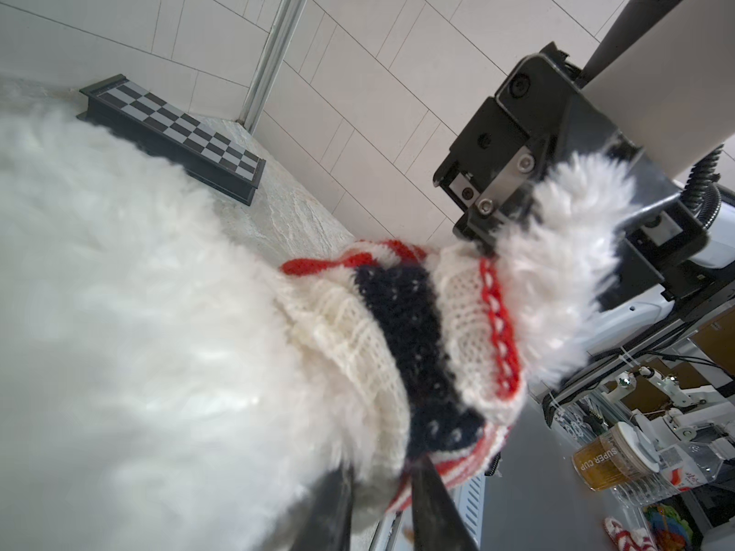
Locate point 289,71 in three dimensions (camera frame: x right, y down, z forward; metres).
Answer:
(-0.188, -0.459, 0.782)

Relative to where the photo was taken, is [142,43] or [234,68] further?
[234,68]

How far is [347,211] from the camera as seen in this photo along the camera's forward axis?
81.8cm

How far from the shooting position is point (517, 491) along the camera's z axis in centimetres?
46.2

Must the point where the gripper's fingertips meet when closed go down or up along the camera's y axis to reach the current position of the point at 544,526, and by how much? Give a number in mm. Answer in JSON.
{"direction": "down", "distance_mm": 308}

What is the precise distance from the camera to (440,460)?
0.082 metres

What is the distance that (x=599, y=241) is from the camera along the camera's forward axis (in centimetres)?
6.3

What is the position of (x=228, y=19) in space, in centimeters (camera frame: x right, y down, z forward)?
(-27.6, -47.9, 66.2)

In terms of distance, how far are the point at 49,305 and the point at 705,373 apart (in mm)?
862

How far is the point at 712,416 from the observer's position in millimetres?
850

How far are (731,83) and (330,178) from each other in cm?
76.4

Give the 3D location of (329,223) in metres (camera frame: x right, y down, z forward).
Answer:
(-0.087, -0.107, 0.716)

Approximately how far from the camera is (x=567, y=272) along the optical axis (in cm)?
6.2

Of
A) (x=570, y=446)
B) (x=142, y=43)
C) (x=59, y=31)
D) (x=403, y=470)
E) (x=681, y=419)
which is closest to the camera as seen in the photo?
(x=403, y=470)

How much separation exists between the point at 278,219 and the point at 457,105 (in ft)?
1.424

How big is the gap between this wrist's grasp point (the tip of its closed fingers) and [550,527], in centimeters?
55.2

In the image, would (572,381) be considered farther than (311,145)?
No

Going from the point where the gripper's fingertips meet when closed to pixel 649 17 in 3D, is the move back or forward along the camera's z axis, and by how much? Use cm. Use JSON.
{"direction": "forward", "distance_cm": 2.7}

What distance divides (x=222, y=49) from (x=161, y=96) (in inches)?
6.13

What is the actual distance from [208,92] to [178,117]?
8.11 inches

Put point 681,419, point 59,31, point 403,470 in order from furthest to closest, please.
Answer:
point 681,419
point 59,31
point 403,470

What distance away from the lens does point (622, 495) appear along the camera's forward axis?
2.033 ft

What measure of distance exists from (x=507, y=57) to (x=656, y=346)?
24.07 inches

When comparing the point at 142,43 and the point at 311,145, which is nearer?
the point at 142,43

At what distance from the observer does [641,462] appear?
20.78 inches

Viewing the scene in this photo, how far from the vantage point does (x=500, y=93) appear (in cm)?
13.1

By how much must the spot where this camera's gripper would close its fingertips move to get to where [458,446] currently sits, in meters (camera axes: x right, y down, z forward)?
(0.021, -0.013, -0.011)
